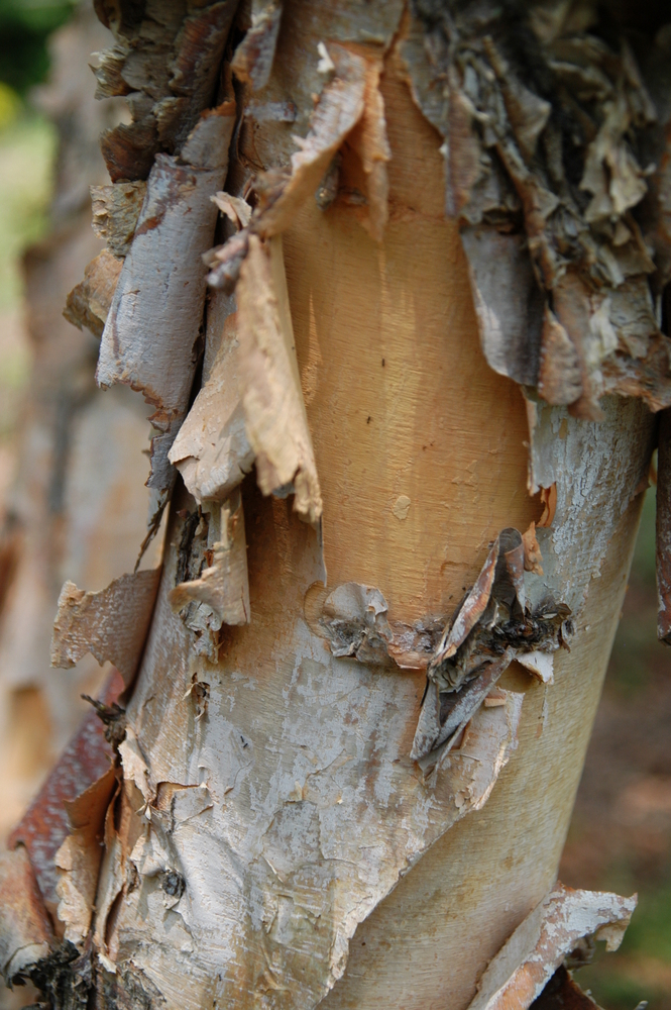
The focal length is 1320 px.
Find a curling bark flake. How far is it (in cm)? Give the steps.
Location: (169, 288)
Endpoints: (156, 512), (205, 115)
Apparent size = √((205 - 156)² + (512 - 115)²) = 400 px
Actual size ≈ 11.5 cm
Distance from the camera = focal length · actual size / apparent size = 1320 · 11.5 / 400 = 38.0 cm
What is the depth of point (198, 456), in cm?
36.5
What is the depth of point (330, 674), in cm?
37.2
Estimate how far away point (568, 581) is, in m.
0.38
